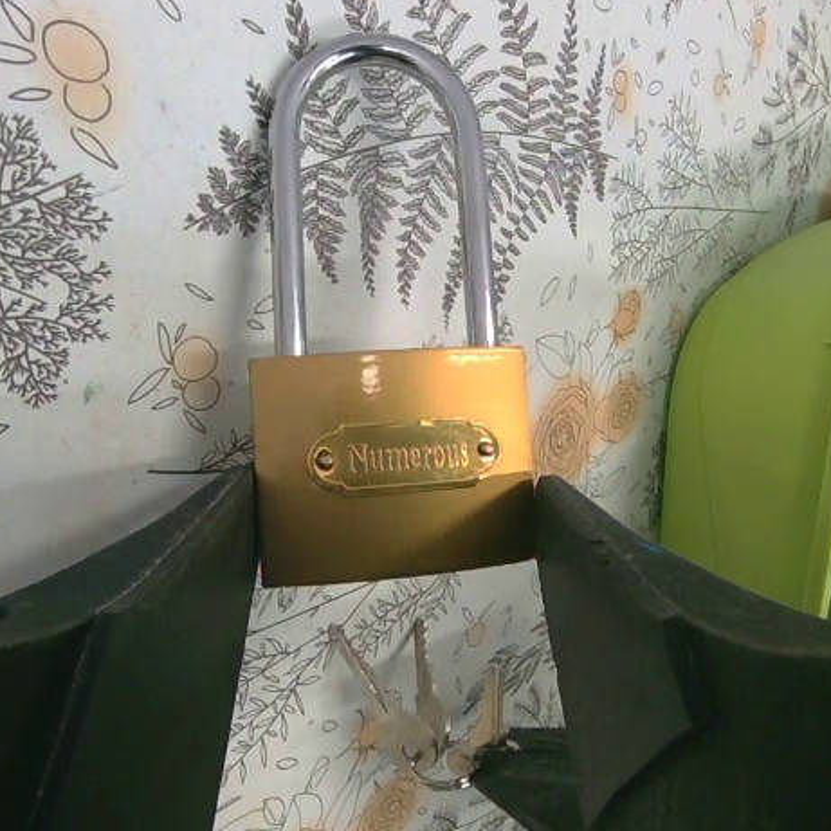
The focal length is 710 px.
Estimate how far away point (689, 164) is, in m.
0.28
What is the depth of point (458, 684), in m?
0.25
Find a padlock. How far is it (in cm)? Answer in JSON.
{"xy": [392, 453], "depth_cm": 13.8}
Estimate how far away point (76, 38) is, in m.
0.12
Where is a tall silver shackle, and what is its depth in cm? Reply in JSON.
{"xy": [352, 51], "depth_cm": 15.0}
